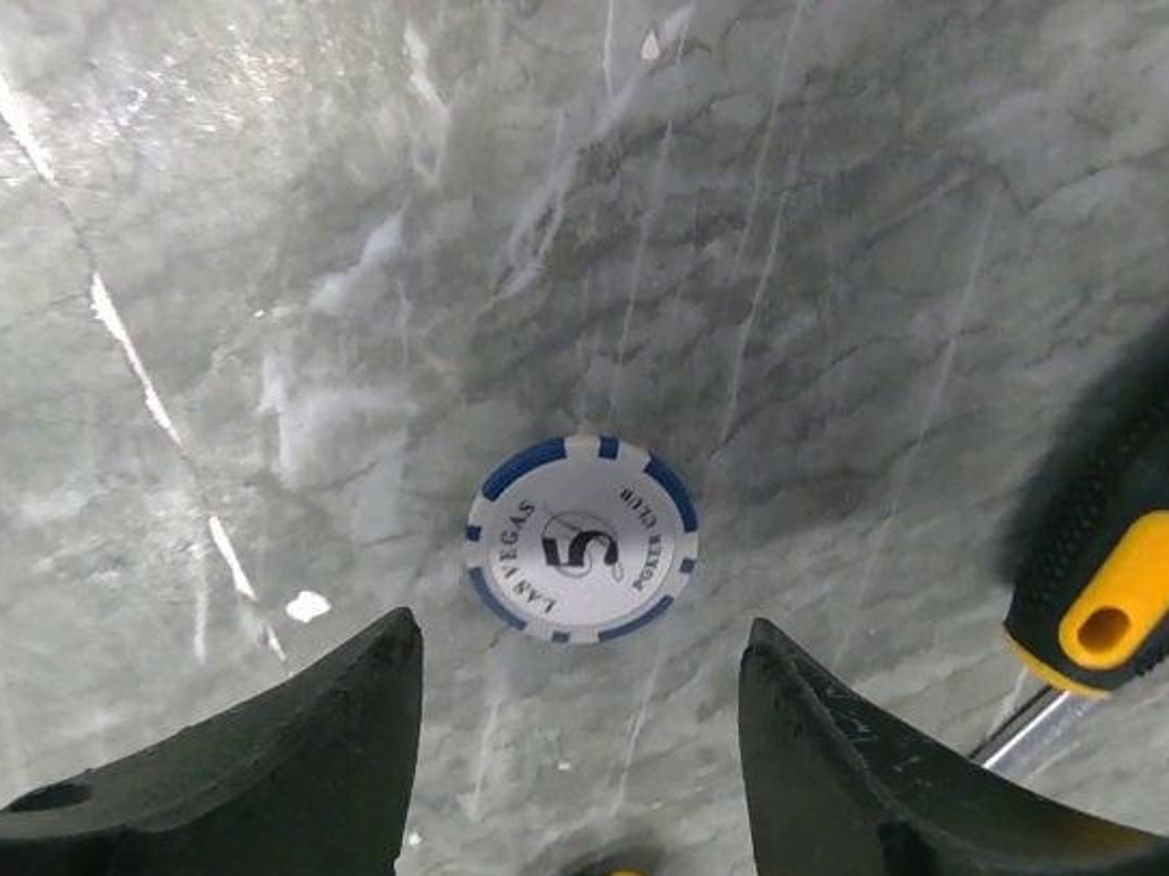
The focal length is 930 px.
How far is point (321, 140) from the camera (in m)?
0.13
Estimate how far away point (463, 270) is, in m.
0.14
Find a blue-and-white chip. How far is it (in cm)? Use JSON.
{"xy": [580, 532], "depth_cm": 16.1}
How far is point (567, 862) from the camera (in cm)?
20.1
